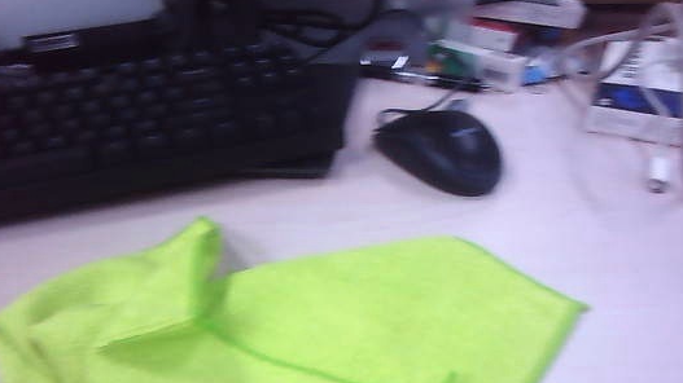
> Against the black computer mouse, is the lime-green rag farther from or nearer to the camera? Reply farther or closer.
Closer.
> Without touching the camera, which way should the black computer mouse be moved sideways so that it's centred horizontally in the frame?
Left.
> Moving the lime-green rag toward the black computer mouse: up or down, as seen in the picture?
Up.
